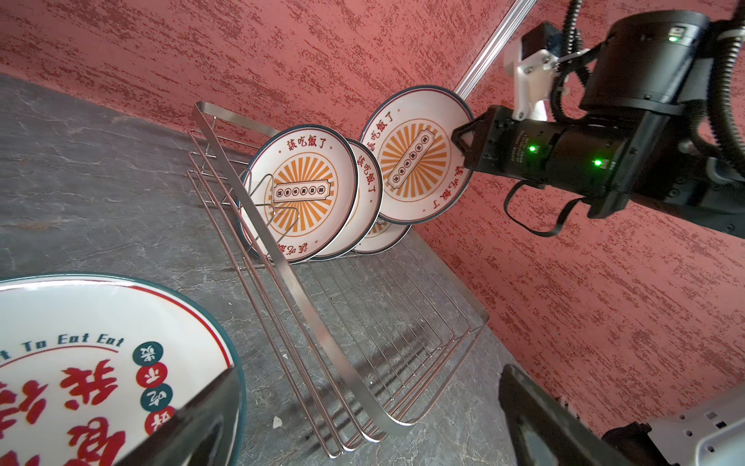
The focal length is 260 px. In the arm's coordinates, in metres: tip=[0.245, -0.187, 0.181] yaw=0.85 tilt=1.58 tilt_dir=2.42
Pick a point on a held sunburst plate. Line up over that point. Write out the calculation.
Held sunburst plate: pixel (415, 155)
Where the gripper would land: below the picture
Error right in the picture ≈ 0.059 m
Error up in the picture ≈ 0.348 m
Picture right, in the arm's axes = (cos(yaw), sin(yaw)) = (cos(0.85), sin(0.85)) = (0.660, 0.751)
Picture up, in the arm's axes = (-sin(yaw), cos(yaw)) = (-0.751, 0.660)
Move = error right × picture right + error up × picture up = 0.059 × (0.660, 0.751) + 0.348 × (-0.751, 0.660) = (-0.222, 0.274) m
Target = tip + move = (0.245, -0.187) + (-0.222, 0.274) = (0.023, 0.087) m
Distance to move = √((-0.222)² + 0.274²) = 0.353 m
Lined up before moving (within 0.02 m)? 0.353 ≥ 0.02, so no
